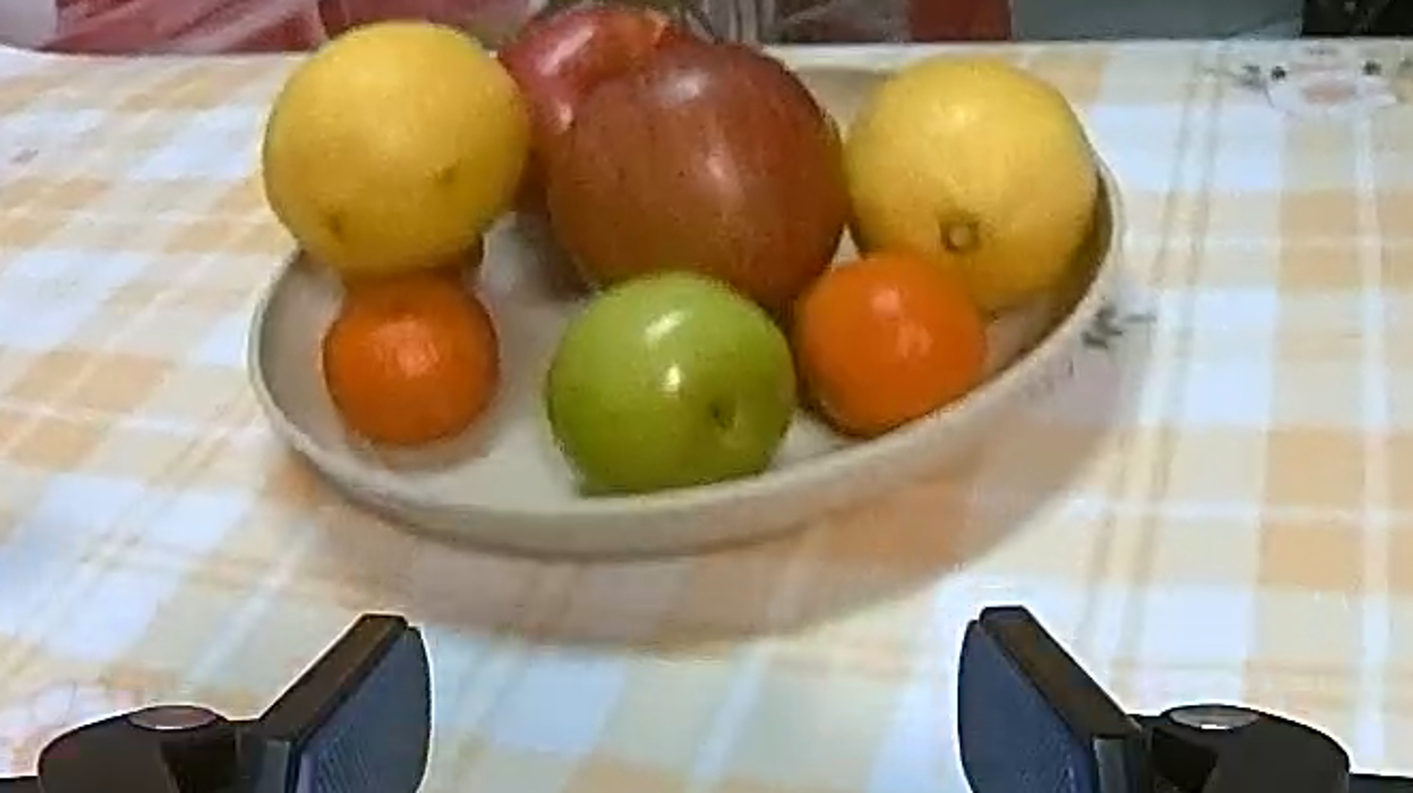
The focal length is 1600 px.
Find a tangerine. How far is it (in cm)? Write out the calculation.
Pixel: (413, 353)
Opposite edges: (324, 373), (496, 348)
Span in pixels = √((496 − 324)² + (373 − 348)²) = 174 px
Physical span ≈ 3.8 cm
Distance = focal length × physical span ÷ span in pixels = 1600 × 3.8 ÷ 174 = 34.9 cm
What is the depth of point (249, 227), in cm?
47.5
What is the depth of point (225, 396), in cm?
38.6
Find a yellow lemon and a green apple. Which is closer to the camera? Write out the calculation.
Yellow lemon: at (400, 120), depth ≈ 33.3 cm
Green apple: at (674, 381), depth ≈ 28.8 cm
Comparison: 28.8 < 33.3
Closer: green apple
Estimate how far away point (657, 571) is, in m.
0.303
